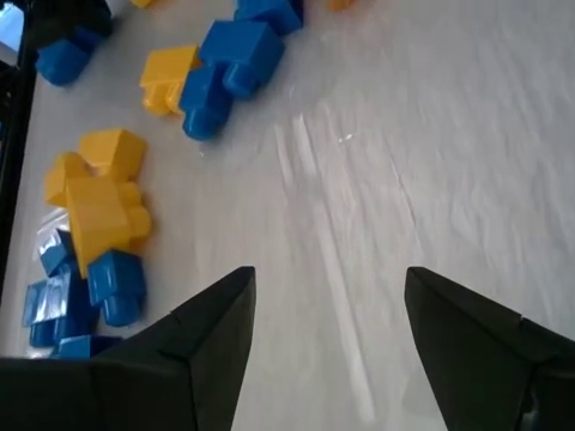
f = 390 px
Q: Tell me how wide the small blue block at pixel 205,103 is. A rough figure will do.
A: 0.05 meters
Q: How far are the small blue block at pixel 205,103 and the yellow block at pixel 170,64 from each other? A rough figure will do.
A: 0.07 meters
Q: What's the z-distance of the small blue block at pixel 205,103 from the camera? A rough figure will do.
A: 0.32 meters
